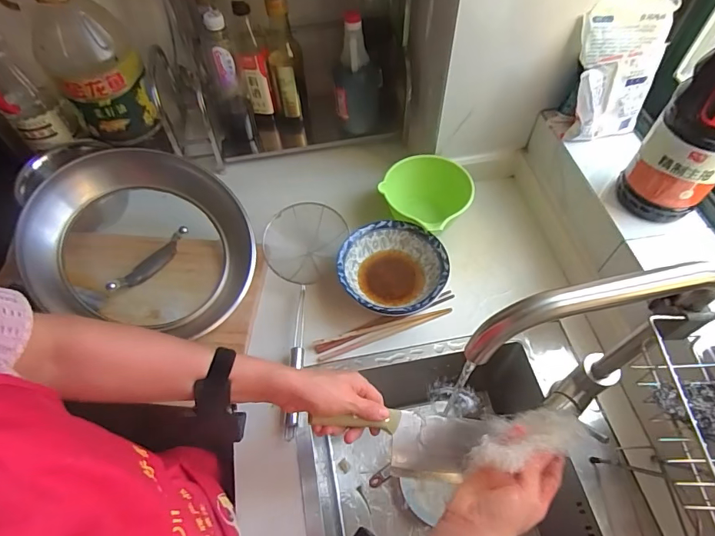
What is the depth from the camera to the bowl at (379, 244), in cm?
72.8
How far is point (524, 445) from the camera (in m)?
0.442
